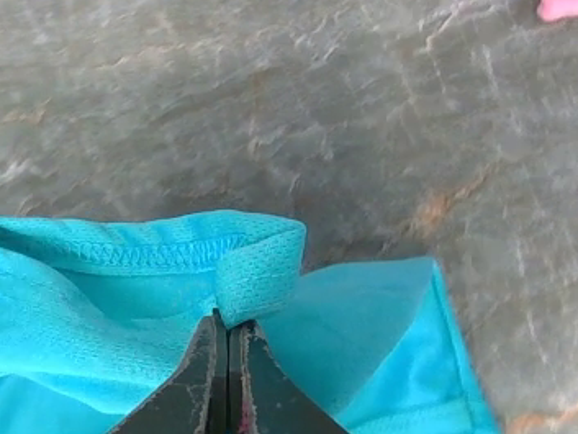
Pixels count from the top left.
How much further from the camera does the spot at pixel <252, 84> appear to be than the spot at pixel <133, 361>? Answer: 14.2cm
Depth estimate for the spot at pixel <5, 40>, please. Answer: 31.4cm
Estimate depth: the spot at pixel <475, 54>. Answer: 28.9cm
